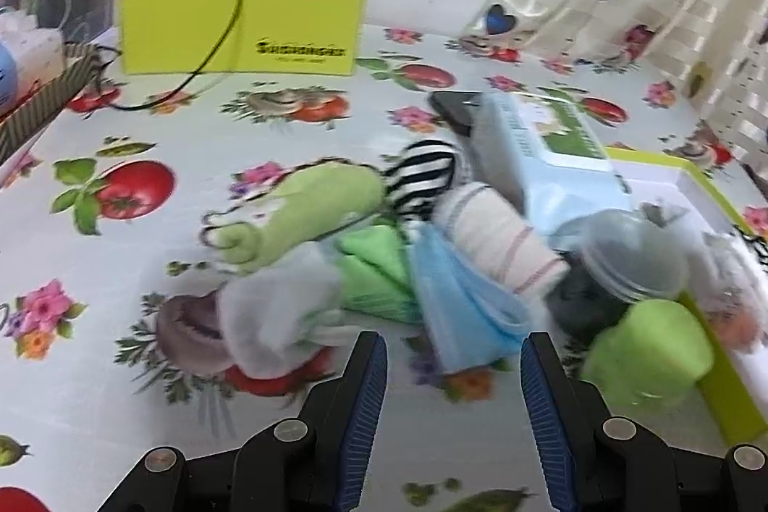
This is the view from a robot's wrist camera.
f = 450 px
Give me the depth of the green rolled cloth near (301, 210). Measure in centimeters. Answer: 21.6
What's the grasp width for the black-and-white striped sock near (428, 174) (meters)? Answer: 0.034
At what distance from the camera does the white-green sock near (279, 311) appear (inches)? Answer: 7.0
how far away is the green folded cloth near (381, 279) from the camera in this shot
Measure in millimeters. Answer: 247
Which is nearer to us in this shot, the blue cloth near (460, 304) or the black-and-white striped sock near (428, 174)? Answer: blue cloth
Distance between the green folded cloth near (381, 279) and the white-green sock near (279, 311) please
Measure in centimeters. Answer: 7.7
